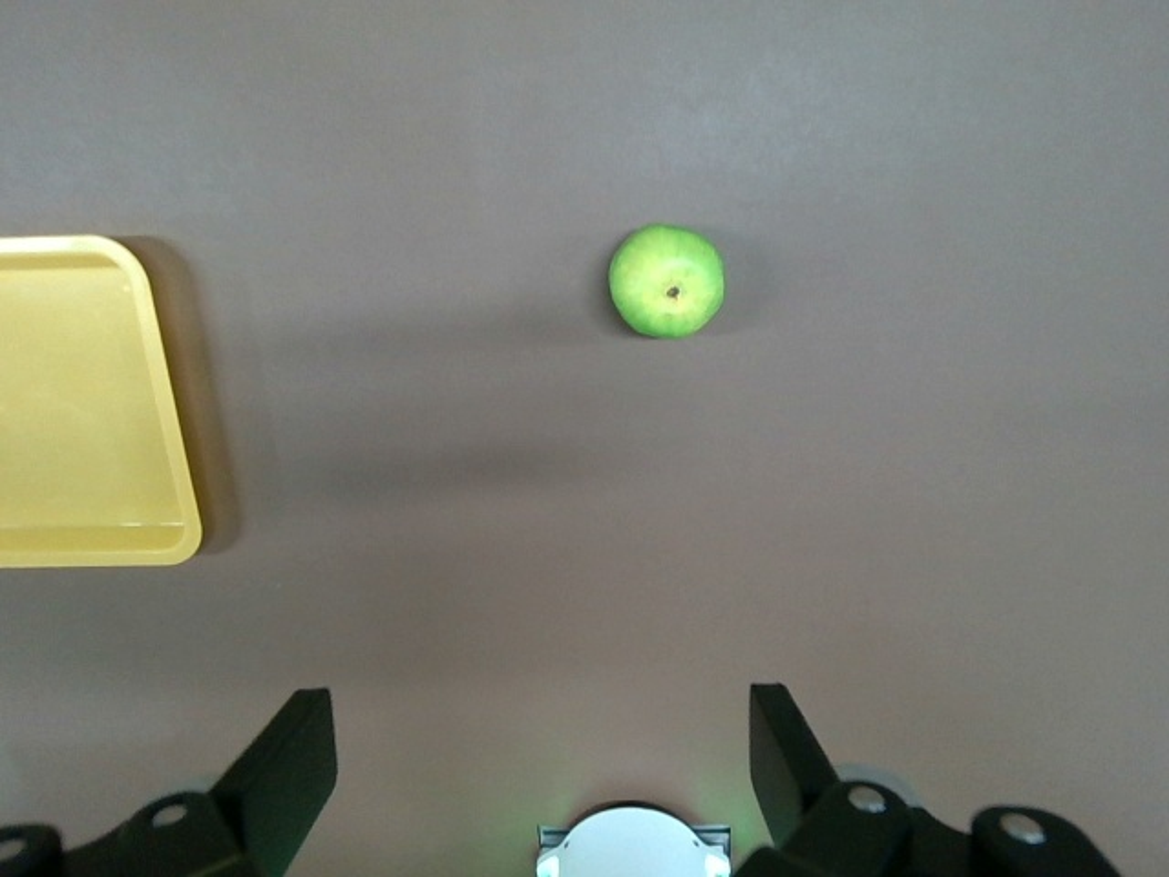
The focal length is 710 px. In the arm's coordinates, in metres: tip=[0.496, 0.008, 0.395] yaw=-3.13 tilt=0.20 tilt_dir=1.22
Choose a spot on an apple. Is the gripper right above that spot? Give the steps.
Apple: at (663, 269)
Spot straight below the gripper: (605, 366)
Gap right in the picture ≈ 0.040 m
Gap up in the picture ≈ 0.078 m
Picture right, in the arm's axes = (cos(yaw), sin(yaw)) = (cos(-3.13), sin(-3.13)) = (-1.000, -0.012)
Picture up, in the arm's axes = (-sin(yaw), cos(yaw)) = (0.012, -1.000)
Move = gap right × picture right + gap up × picture up = 0.040 × (-1.000, -0.012) + 0.078 × (0.012, -1.000) = (-0.039, -0.078) m
New position = tip + move = (0.496, 0.008) + (-0.039, -0.078) = (0.457, -0.070) m
Distance to move = √((-0.039)² + (-0.078)²) = 0.087 m
Lined up (within 0.02 m)? 0.087 ≥ 0.02, so no
